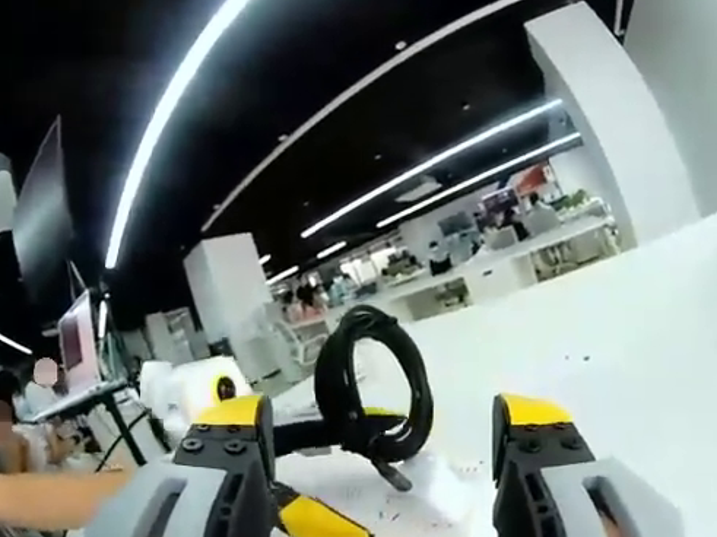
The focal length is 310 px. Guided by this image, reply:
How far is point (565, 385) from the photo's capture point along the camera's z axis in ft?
0.886

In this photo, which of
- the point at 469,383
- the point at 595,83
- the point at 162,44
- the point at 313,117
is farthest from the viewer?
the point at 313,117

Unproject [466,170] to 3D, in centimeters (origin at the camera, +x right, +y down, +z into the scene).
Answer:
(170.4, -158.1, 454.0)

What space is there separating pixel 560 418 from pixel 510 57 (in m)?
3.589

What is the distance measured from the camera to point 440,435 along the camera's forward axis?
0.304m

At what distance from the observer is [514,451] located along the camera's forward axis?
6.4cm

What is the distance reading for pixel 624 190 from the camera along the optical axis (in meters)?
1.904

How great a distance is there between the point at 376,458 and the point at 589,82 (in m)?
3.242

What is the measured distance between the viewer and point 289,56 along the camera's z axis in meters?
2.050

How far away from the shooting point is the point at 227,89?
85.51 inches

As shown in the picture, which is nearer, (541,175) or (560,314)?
(560,314)

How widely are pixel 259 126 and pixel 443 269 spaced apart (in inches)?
93.98

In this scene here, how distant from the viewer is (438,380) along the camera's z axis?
0.475m

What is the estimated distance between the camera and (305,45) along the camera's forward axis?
1.993 metres

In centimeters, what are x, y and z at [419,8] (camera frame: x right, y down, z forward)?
(43.4, -207.8, 176.8)

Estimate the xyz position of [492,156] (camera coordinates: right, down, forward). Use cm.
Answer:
(211.8, -179.5, 437.0)

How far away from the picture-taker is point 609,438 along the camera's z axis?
15.6 centimetres

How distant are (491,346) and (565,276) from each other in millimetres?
425

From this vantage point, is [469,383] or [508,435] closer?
[508,435]

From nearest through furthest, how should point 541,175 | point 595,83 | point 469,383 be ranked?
point 469,383, point 595,83, point 541,175

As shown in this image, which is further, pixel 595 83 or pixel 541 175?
pixel 541 175

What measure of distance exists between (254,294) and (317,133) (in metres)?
2.660

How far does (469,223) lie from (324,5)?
12.329 ft
